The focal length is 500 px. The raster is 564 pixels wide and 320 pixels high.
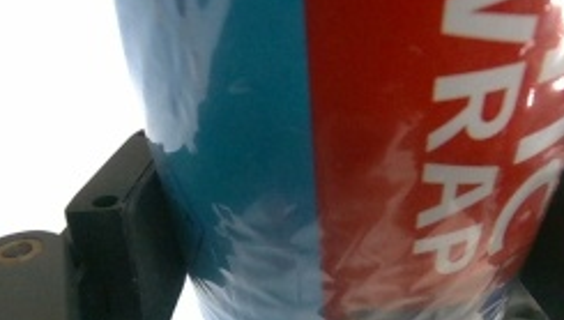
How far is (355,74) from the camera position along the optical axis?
2.11 inches

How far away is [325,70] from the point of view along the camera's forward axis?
5.4cm

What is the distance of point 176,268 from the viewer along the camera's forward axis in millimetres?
93

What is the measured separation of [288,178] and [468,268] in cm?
3.2

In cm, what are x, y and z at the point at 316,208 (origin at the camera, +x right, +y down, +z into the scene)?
(0.5, 0.6, 6.5)

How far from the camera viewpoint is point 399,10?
0.050 meters

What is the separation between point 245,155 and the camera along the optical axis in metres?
0.064

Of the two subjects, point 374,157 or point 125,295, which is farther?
point 125,295

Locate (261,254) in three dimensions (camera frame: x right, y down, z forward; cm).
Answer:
(-0.3, 1.4, 7.3)

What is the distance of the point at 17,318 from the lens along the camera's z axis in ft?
0.201

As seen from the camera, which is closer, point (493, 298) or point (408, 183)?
point (408, 183)

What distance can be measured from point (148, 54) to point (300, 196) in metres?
0.026

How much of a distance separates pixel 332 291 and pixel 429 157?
26mm

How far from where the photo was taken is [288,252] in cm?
7.0

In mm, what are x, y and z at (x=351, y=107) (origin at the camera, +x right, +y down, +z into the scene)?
(8, -6, 56)

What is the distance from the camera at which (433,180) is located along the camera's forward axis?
62 mm

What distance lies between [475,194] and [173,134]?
4.2 centimetres

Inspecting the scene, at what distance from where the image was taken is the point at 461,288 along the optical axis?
0.245 feet

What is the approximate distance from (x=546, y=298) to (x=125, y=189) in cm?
7.9
